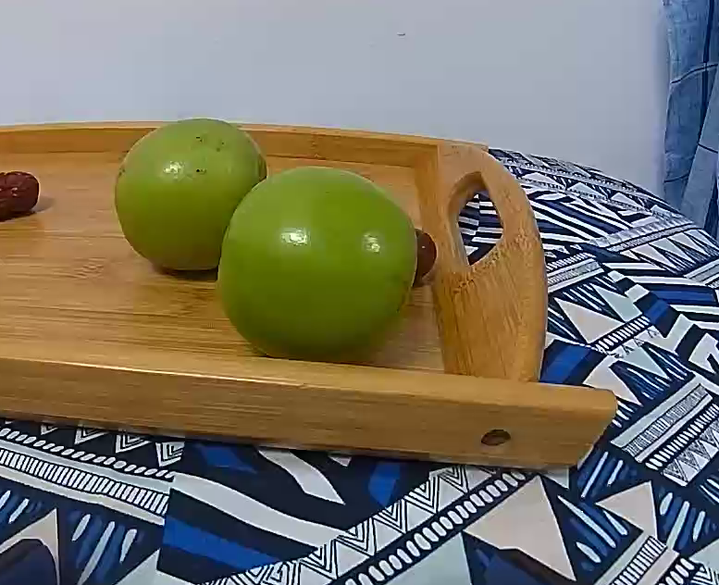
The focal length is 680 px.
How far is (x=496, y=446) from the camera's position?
0.589 feet

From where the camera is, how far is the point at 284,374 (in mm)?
172

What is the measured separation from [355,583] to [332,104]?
48.7 cm

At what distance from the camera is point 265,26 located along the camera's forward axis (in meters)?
0.54

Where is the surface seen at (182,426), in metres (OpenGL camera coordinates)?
(-0.047, -0.036, -0.179)

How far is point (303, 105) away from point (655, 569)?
49.3 centimetres

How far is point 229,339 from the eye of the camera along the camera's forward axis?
219 millimetres

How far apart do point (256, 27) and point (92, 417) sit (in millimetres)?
445

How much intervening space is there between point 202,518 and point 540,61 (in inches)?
20.76

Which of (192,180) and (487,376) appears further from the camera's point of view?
(192,180)

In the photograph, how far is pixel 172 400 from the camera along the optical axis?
175mm

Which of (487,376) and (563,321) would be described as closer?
(487,376)

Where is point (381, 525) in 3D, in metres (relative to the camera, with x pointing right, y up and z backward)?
(0.006, -0.058, -0.166)

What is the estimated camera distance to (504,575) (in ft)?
0.37

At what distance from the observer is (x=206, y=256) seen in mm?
240

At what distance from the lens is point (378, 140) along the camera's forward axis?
39.2 cm

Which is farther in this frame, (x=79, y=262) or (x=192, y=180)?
(x=79, y=262)
